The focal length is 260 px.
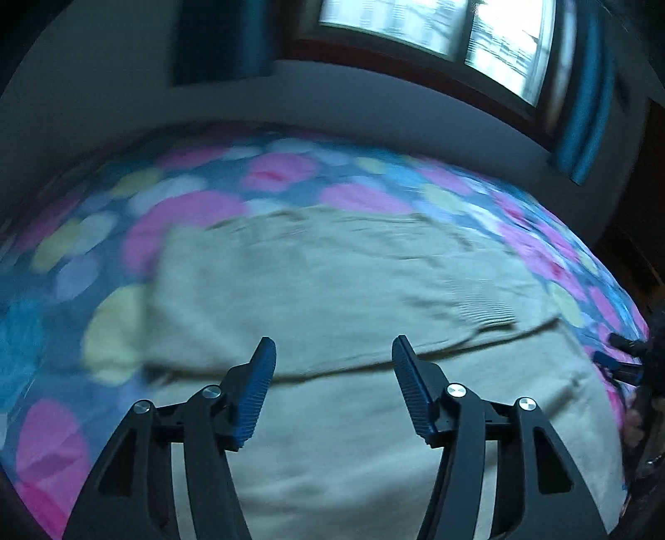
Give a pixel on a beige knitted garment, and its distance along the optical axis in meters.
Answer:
(332, 283), 0.234 meters

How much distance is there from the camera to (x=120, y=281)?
0.602ft

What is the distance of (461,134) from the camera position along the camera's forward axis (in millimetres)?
686

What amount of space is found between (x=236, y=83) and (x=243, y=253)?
1.919 feet

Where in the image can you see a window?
(437,37)

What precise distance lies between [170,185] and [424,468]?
1.508 ft

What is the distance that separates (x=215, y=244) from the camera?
0.242 m

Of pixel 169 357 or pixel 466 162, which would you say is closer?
pixel 169 357

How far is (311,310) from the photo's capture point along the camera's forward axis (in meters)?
0.205

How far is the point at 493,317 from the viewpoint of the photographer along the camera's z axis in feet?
0.767

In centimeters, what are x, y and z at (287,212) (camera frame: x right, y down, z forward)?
(-5.8, -8.4, 31.4)

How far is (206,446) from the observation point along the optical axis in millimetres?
49

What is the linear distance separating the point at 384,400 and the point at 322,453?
5.5 centimetres

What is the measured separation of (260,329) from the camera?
7.06 inches

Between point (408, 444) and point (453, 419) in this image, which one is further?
point (408, 444)

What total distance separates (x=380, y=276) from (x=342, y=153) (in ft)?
1.271

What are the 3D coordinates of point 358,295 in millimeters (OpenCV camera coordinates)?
(23, 17, 228)

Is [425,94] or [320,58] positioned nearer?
[320,58]

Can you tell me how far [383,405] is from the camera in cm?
15.0
